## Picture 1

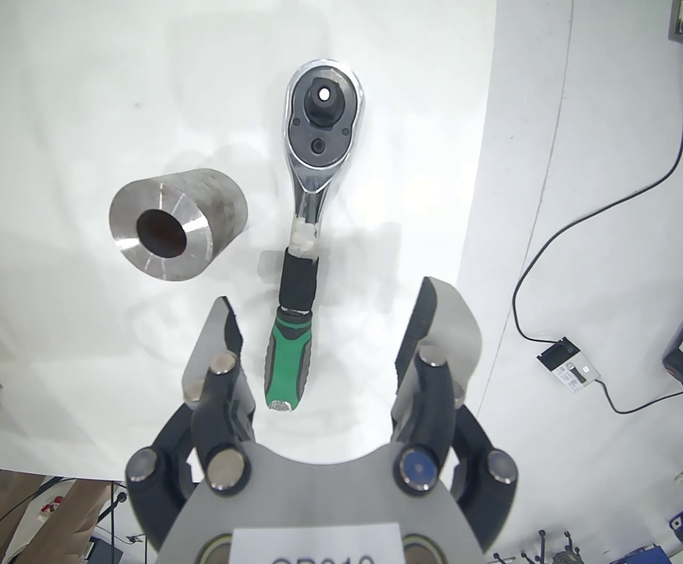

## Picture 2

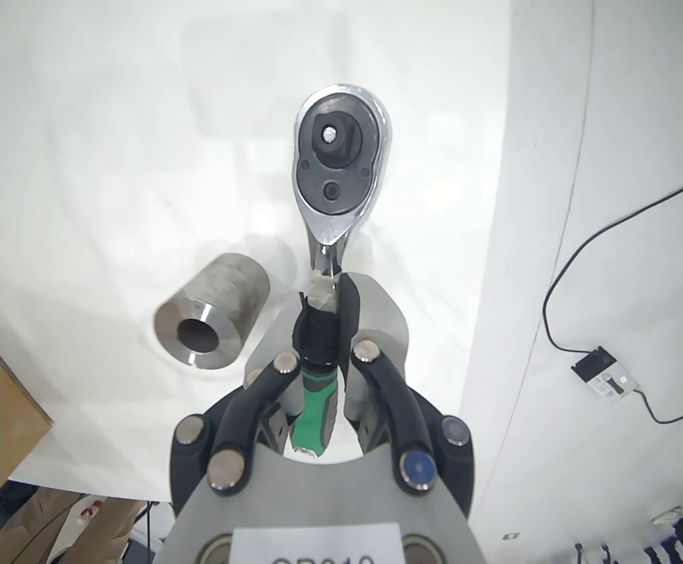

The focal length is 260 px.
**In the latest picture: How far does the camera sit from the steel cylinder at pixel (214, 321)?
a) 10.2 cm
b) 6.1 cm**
a)

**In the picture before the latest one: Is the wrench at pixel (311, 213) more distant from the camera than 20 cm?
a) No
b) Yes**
a)

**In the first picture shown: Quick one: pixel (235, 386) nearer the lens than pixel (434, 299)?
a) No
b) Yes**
b)

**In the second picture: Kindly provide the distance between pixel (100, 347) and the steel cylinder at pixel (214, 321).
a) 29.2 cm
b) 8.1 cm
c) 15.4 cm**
c)

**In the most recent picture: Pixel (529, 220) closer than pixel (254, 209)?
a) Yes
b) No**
b)

